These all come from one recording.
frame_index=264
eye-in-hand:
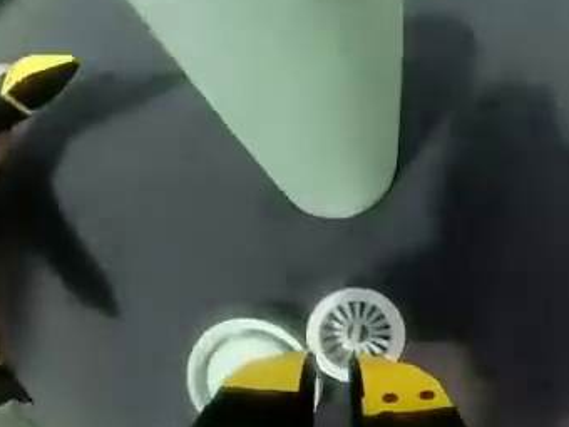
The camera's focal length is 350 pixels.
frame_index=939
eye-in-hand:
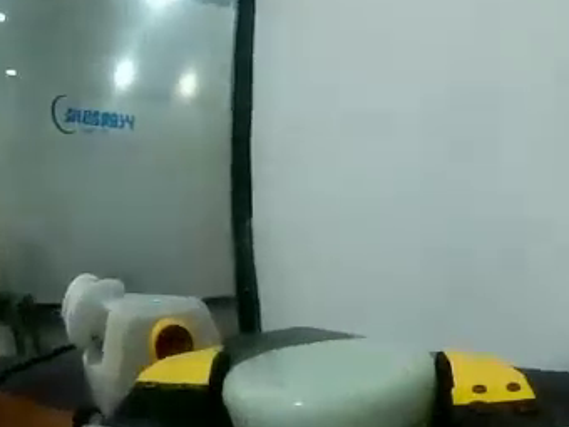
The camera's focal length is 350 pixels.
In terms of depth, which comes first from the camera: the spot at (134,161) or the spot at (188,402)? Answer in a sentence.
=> Pretty sure it's the spot at (188,402).
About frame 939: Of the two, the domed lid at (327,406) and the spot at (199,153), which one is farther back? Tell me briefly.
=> The spot at (199,153), by depth.
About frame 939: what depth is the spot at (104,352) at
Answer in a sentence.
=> The spot at (104,352) sits about 15.4 centimetres away.
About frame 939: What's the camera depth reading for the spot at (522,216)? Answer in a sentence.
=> It's 39.7 centimetres away.
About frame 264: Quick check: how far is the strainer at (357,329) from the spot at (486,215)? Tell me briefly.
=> Best guess: 8.2 centimetres.
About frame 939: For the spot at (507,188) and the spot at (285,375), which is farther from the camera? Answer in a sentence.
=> The spot at (507,188) is deeper.
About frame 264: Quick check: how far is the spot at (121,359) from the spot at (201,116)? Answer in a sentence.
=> It comes to 15.6 centimetres.
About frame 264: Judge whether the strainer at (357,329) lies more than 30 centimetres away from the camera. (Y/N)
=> N.
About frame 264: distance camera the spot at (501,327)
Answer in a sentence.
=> I'd say 13.6 centimetres.
